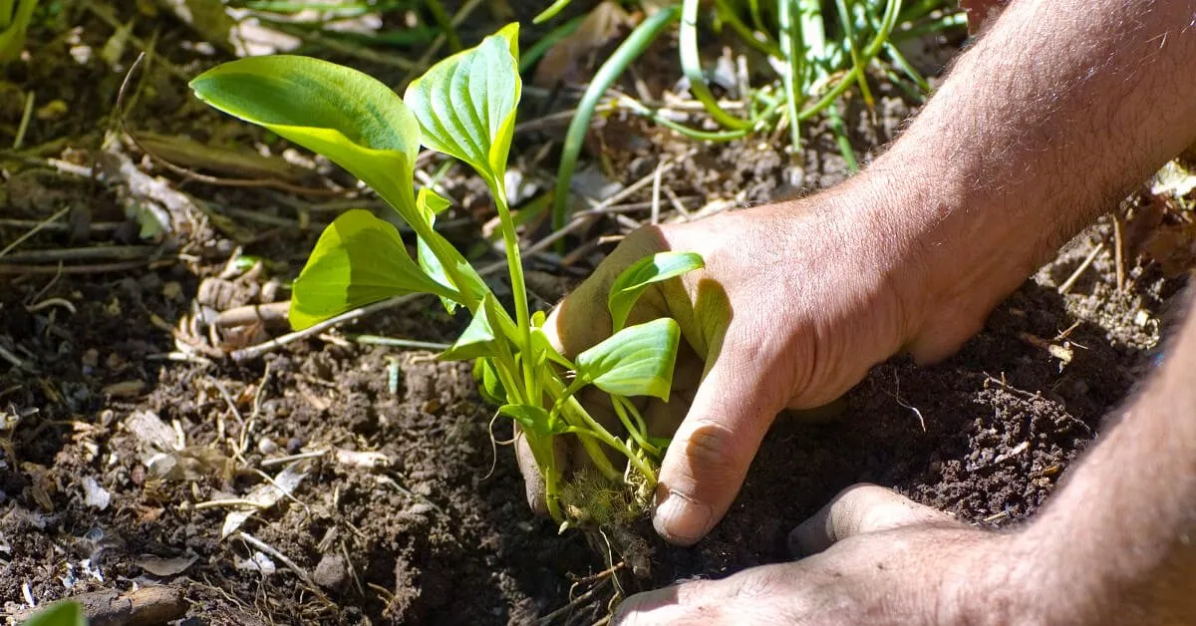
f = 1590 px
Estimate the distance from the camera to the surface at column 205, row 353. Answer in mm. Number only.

710

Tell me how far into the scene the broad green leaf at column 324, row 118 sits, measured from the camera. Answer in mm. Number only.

513

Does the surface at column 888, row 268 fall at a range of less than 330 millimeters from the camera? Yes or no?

no

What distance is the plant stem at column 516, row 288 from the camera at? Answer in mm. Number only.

567

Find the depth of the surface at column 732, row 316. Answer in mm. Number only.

602

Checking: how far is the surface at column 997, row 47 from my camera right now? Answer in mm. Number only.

648

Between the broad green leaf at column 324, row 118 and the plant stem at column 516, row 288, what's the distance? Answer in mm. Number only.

97

